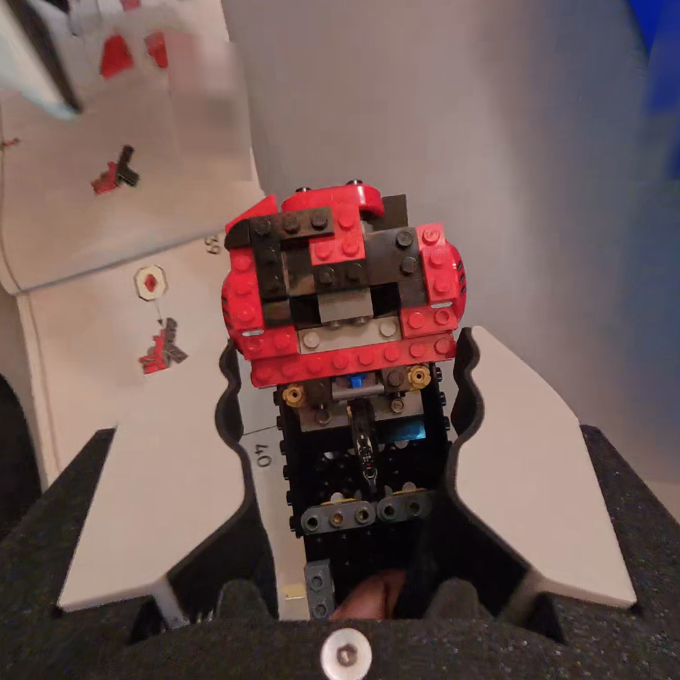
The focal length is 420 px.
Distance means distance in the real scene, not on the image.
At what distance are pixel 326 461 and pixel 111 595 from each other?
0.274ft

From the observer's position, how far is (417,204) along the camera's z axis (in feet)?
0.613

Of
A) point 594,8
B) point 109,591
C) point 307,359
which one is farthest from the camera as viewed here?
point 594,8

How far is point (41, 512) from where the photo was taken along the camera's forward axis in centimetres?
7.1

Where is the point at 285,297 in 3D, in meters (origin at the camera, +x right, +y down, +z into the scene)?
(-0.015, -0.012, 0.124)

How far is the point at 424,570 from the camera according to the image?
0.126 metres

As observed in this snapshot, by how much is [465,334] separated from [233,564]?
0.276ft

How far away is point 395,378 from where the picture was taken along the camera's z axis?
126 millimetres

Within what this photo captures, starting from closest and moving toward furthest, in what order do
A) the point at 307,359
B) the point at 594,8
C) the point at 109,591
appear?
the point at 109,591 < the point at 307,359 < the point at 594,8

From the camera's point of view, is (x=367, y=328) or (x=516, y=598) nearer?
(x=516, y=598)

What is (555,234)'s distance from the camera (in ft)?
0.577

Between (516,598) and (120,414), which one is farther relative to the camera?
(120,414)

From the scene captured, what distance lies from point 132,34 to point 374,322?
20.4cm

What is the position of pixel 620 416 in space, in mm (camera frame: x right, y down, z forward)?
(112, 31, 161)

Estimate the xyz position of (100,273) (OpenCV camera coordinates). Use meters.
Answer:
(-0.110, -0.030, 0.201)

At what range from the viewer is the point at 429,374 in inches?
5.14

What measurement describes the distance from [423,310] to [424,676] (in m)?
0.094

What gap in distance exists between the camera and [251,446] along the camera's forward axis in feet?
0.585

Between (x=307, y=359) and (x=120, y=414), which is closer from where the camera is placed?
(x=307, y=359)

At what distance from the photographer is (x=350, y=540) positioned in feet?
0.429

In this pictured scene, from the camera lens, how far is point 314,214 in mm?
123

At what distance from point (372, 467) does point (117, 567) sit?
0.268 feet

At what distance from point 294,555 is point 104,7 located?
279mm
